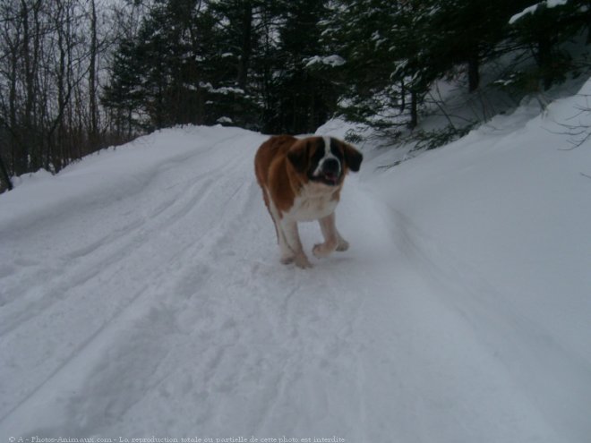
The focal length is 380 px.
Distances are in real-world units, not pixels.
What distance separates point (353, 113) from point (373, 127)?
634 millimetres

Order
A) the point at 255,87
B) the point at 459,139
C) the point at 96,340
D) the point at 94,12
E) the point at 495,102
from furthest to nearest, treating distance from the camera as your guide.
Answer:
the point at 255,87
the point at 94,12
the point at 495,102
the point at 459,139
the point at 96,340

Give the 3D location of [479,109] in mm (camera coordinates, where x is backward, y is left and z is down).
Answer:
(-6715, -3273, -1991)

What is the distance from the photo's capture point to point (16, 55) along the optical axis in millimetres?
7312

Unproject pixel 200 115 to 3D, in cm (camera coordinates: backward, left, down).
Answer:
(-1769, 447, -499)

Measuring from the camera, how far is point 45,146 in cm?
793

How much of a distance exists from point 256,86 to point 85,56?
17636mm

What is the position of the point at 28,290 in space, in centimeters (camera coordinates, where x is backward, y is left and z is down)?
(-275, 195, 50)

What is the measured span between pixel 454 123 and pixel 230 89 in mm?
15039

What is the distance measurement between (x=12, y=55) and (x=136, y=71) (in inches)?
345

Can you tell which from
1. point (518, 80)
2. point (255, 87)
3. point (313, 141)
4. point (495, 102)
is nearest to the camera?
point (313, 141)

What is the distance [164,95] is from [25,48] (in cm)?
877

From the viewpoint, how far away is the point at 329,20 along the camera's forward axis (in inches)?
333

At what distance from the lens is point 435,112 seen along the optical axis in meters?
7.82

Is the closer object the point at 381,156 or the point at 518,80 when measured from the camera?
the point at 518,80

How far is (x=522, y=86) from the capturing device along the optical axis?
4.66 metres

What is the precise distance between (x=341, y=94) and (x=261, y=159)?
540 cm

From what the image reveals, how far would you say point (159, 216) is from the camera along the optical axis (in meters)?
4.86

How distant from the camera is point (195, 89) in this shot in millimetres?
17438

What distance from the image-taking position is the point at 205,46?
2064 centimetres

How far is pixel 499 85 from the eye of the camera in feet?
17.5

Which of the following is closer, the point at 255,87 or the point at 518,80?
the point at 518,80

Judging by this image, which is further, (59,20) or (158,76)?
(158,76)
